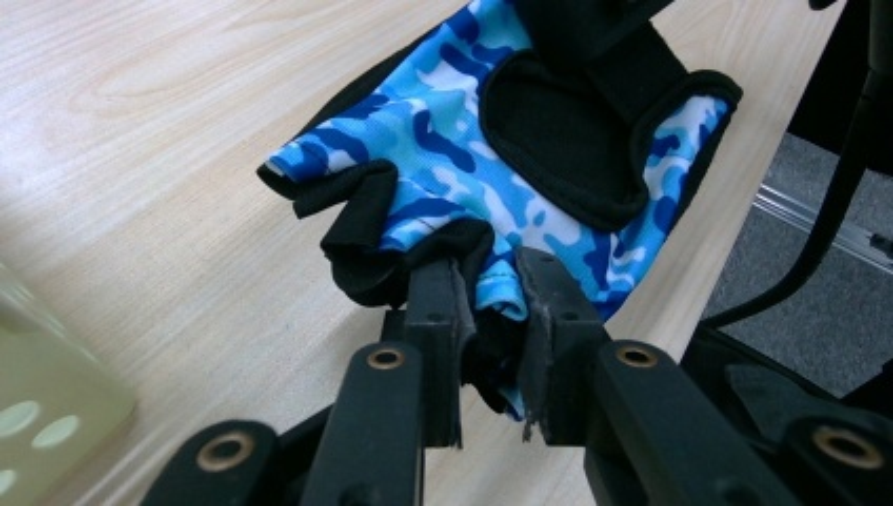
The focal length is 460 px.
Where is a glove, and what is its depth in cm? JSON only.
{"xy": [491, 148], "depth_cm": 9.9}
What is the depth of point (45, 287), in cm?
15.0
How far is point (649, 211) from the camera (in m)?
0.115
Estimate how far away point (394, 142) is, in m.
0.089
